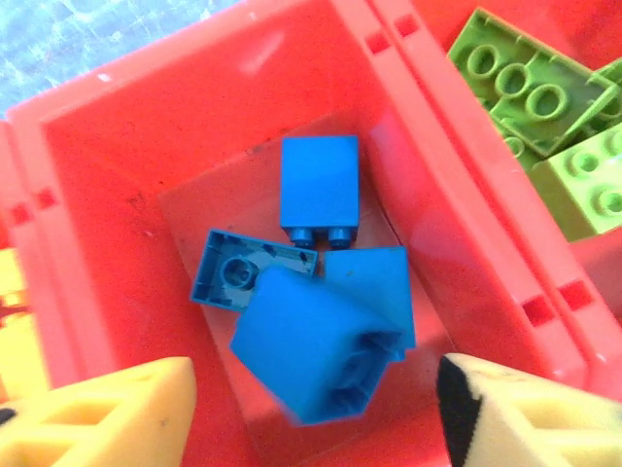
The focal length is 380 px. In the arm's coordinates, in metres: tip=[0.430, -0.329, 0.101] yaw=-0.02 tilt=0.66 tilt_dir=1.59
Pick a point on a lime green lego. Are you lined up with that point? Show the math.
Lime green lego: at (577, 182)
Where the gripper would land if lowered straight down: (314, 364)
Offset right in the picture ≈ 0.093 m
Offset up in the picture ≈ 0.059 m
Picture right, in the arm's axes = (cos(yaw), sin(yaw)) = (cos(-0.02), sin(-0.02)) = (1.000, -0.020)
Picture up, in the arm's axes = (-sin(yaw), cos(yaw)) = (0.020, 1.000)
Move = offset right × picture right + offset up × picture up = 0.093 × (1.000, -0.020) + 0.059 × (0.020, 1.000) = (0.094, 0.057) m
New position = tip + move = (0.430, -0.329) + (0.094, 0.057) = (0.524, -0.272) m
Length of the move = √(0.094² + 0.057²) = 0.110 m
Lined up (within 0.02 m)? 0.110 ≥ 0.02, so no
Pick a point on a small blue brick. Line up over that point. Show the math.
Small blue brick: at (234, 260)
Where the gripper would land if lowered straight down: (314, 364)
Offset right in the picture ≈ -0.034 m
Offset up in the picture ≈ 0.037 m
Picture right, in the arm's axes = (cos(yaw), sin(yaw)) = (cos(-0.02), sin(-0.02)) = (1.000, -0.020)
Picture up, in the arm's axes = (-sin(yaw), cos(yaw)) = (0.020, 1.000)
Move = offset right × picture right + offset up × picture up = -0.034 × (1.000, -0.020) + 0.037 × (0.020, 1.000) = (-0.033, 0.038) m
New position = tip + move = (0.430, -0.329) + (-0.033, 0.038) = (0.397, -0.291) m
Length of the move = √((-0.033)² + 0.038²) = 0.050 m
Lined up before moving (within 0.02 m)? 0.050 ≥ 0.02, so no
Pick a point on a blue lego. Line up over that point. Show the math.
Blue lego: at (318, 165)
Where the gripper would land if lowered straight down: (314, 364)
Offset right in the picture ≈ 0.002 m
Offset up in the picture ≈ 0.073 m
Picture right, in the arm's axes = (cos(yaw), sin(yaw)) = (cos(-0.02), sin(-0.02)) = (1.000, -0.020)
Picture up, in the arm's axes = (-sin(yaw), cos(yaw)) = (0.020, 1.000)
Move = offset right × picture right + offset up × picture up = 0.002 × (1.000, -0.020) + 0.073 × (0.020, 1.000) = (0.003, 0.073) m
New position = tip + move = (0.430, -0.329) + (0.003, 0.073) = (0.433, -0.256) m
Length of the move = √(0.003² + 0.073²) = 0.073 m
Lined up before moving (within 0.02 m)? 0.073 ≥ 0.02, so no
